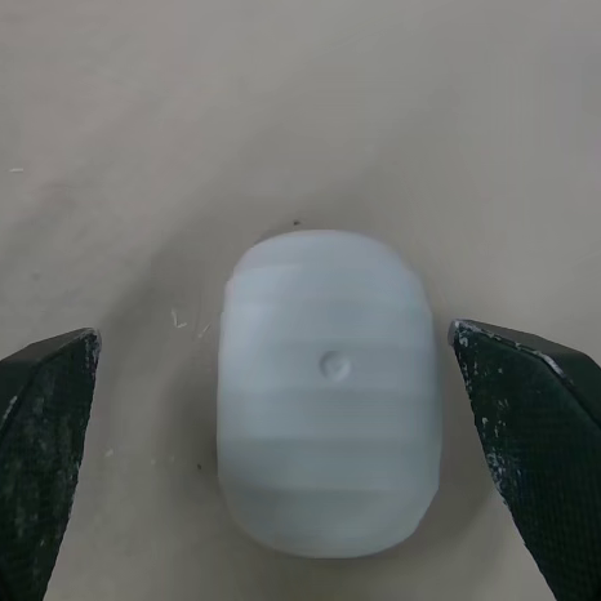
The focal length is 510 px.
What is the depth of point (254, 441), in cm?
8.4
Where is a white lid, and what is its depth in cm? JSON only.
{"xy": [328, 395], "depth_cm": 8.4}
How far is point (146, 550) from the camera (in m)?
0.092
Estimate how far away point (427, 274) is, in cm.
10.7
